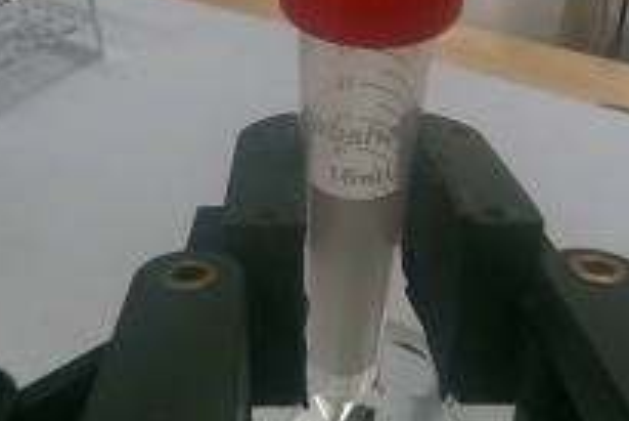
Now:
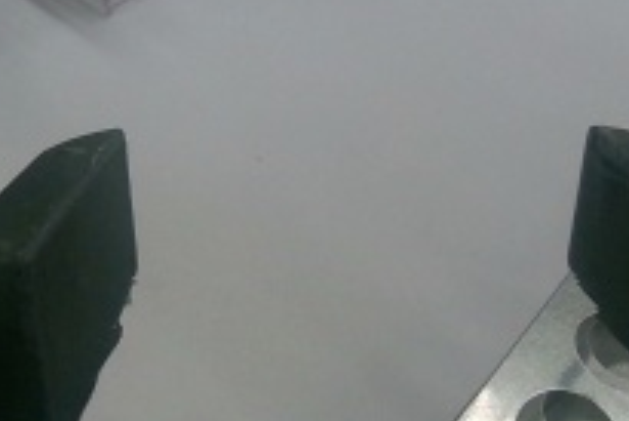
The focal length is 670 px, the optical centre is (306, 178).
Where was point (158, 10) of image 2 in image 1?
out of view
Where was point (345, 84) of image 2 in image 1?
[138, 230]
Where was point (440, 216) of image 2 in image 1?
hidden
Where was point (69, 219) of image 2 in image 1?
on the gripper
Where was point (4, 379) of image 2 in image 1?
on the gripper
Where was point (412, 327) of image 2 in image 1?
out of view
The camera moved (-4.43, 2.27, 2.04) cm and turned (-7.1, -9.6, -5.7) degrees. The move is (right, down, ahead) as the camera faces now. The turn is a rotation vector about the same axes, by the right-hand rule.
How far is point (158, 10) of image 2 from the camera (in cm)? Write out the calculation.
In image 1: out of view, so can't triangulate
Estimated depth ≈ 36.6 cm
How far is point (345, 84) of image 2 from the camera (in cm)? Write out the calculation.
In image 1: (138, 230)
Lens distortion: small
With the camera's turn undone = (138, 230) rotated by (7.1, 9.6, 5.7) degrees = (253, 136)
Shift in x = 253 - 345 = -92 px
Pixels from centre = 253 - 306 = -53 px
Depth = (focal length · move right - pixels from centre · move ahead) / shift = (670 · (-4.43) - (-53) · 2.04) / (-92) = (-2968.1 - (-108.12)) / (-92) = -2859.98 / (-92) = 31.1 cm
